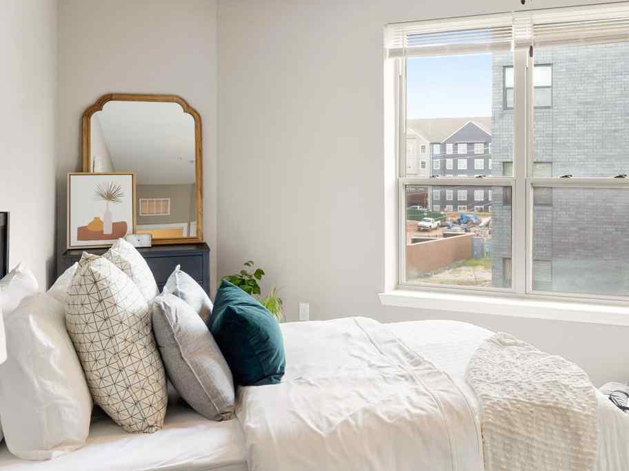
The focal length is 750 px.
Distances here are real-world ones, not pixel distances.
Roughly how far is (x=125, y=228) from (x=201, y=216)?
50cm

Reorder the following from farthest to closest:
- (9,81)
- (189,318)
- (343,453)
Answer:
(9,81)
(189,318)
(343,453)

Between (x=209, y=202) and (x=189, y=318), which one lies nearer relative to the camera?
(x=189, y=318)

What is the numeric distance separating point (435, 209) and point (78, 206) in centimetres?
216

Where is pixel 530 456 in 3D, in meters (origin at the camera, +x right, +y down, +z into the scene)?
(0.65, 0.68, 2.21)

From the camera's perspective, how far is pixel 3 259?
369 cm

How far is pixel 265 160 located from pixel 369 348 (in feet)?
7.98

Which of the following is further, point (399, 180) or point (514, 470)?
point (399, 180)

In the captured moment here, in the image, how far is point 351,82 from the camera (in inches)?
195

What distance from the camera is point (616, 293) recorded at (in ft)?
13.6

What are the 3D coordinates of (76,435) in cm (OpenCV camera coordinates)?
(-65, 57, 230)

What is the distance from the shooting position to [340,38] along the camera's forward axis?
4.98 m

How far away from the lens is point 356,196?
495 cm

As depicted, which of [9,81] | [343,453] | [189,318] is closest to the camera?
[343,453]

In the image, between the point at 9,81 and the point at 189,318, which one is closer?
the point at 189,318

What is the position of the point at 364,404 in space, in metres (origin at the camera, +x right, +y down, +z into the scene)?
(0.16, 0.52, 2.32)

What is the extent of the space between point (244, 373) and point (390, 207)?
2460 mm

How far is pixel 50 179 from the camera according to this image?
16.1 feet

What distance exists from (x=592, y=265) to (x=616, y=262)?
0.14 metres

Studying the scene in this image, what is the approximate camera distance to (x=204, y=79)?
5394 millimetres

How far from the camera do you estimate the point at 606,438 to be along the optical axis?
2.26m

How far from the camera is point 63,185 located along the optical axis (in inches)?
202

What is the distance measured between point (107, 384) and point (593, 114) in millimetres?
3055
